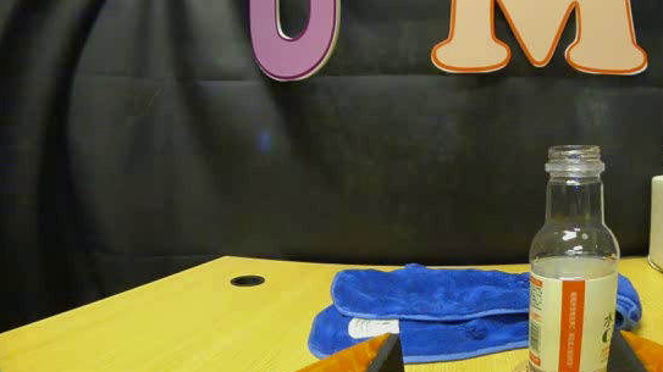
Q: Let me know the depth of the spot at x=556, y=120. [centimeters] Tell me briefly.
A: Roughly 48.8 cm from the viewpoint.
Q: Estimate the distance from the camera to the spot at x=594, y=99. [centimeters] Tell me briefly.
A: About 46.4 cm.
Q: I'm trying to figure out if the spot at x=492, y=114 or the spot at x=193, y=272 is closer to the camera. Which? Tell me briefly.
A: The spot at x=492, y=114, I think.
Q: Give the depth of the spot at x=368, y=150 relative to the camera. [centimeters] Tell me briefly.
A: Approximately 59.4 cm.
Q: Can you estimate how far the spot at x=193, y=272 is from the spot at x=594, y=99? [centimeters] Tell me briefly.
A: Estimated: 73.8 cm.
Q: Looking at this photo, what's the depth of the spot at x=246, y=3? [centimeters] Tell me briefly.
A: 63.9 cm.
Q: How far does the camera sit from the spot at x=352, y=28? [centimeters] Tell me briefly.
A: The spot at x=352, y=28 sits about 57.4 cm away.
